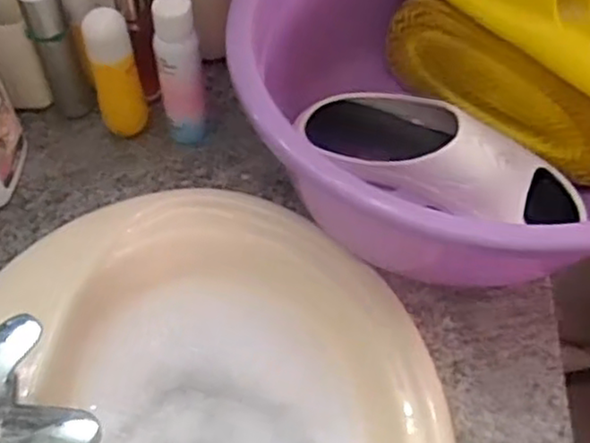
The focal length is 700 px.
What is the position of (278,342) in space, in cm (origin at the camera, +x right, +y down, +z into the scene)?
(-1.5, 11.3, 65.6)

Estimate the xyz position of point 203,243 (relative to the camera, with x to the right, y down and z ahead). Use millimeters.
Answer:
(-89, 22, 679)

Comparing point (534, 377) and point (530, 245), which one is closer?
point (530, 245)

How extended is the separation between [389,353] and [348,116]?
0.244 m

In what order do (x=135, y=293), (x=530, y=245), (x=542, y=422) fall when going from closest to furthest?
(x=530, y=245)
(x=542, y=422)
(x=135, y=293)

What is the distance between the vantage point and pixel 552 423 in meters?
0.600

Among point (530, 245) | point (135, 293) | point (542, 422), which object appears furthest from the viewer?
point (135, 293)

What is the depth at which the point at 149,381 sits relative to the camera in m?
0.642

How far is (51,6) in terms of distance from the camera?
25.85 inches

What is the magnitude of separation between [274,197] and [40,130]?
0.919ft

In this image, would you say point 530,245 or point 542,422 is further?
point 542,422

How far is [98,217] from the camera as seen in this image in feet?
2.253

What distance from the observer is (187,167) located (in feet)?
2.438

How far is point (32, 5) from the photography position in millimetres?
651

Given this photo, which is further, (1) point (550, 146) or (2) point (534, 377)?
(1) point (550, 146)

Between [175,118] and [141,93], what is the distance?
4.5 cm

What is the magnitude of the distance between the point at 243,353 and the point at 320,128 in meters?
0.239

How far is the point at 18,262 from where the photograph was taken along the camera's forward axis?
0.658 m

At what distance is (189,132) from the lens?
2.485ft

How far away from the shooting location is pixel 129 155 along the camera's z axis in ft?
2.460

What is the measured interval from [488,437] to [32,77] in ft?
1.903

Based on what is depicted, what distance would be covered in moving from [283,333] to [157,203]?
0.589 ft

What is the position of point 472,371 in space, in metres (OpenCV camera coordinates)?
(0.152, 0.130, 0.622)
